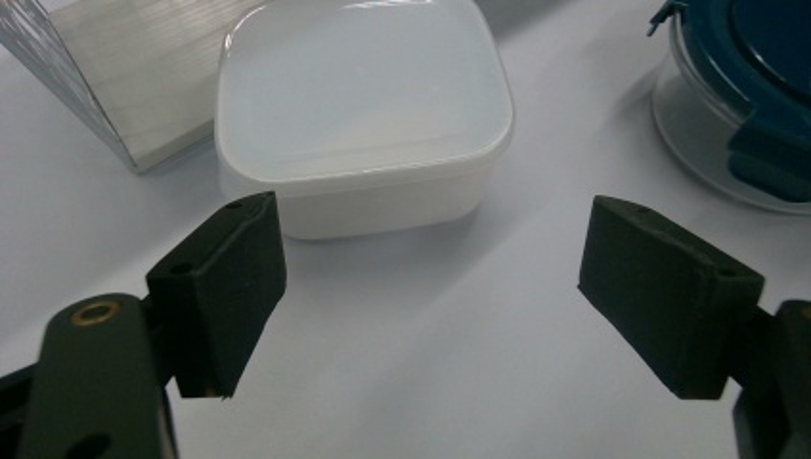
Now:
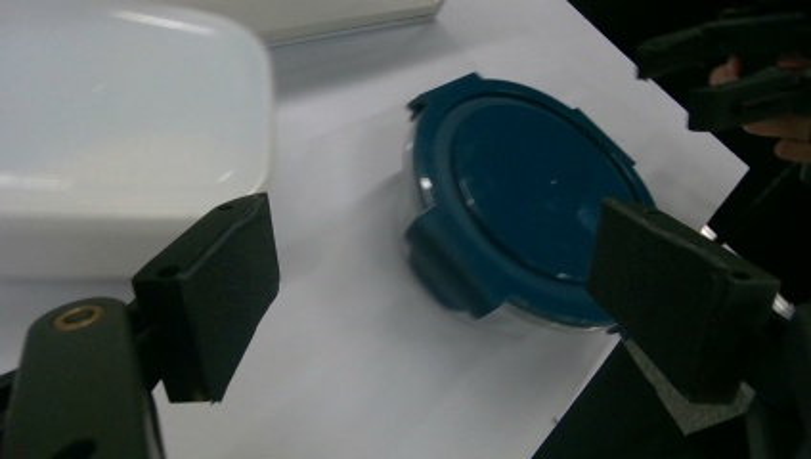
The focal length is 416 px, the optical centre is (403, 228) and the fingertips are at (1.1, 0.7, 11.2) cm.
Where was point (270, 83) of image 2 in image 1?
[489, 31]
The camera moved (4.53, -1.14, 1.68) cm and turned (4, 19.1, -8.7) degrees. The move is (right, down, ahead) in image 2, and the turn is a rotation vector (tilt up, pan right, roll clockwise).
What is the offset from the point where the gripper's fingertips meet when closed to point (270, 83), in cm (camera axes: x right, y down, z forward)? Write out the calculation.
In image 1: (489, 31)
Lens distortion: small
With the camera's turn undone = (489, 31) rotated by (-4, -19.1, 8.7) degrees = (374, 74)
Disparity in x = 374 - 270 = 104 px
Pixels from centre = 374 - 403 = -29 px
Depth = (focal length * move right - pixels from centre * move ahead) / disparity = (416 * 4.53 - (-29) * 1.68) / 104 = (1884.48 - (-48.72)) / 104 = 1933.2 / 104 = 18.6 cm
Right of the camera = (x - centre x) * depth / focal length = (270 - 403) * 18.6 / 416 = -5.9 cm
Down from the camera = (y - centre y) * depth / focal length = (83 - 228) * 18.6 / 416 = -6.5 cm
Offset = (right, down, depth) - fingertips = (-5.9, -6.5, 18.6) - (1.1, 0.7, 11.2) = (-7.0, -7.2, 7.4) cm
Is that point where the fingertips would close? no
